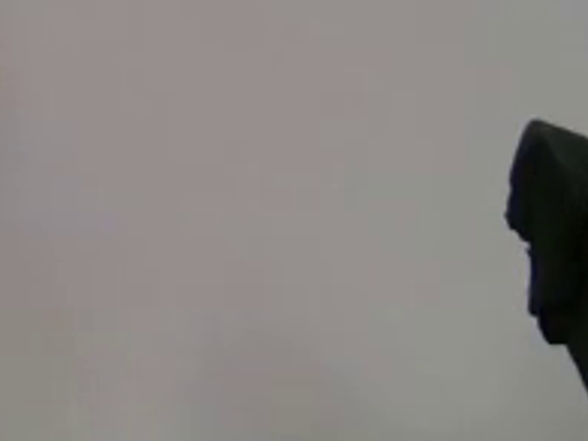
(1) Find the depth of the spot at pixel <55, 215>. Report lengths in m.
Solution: ~0.320 m.
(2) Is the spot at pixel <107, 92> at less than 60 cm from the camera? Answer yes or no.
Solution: Yes.
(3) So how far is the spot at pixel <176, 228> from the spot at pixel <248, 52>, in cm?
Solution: ~6.9 cm.
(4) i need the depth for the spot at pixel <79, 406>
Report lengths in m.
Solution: ~0.307 m.
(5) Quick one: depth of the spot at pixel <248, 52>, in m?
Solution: ~0.348 m.
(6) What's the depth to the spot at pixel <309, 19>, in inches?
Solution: ~14.0 in.
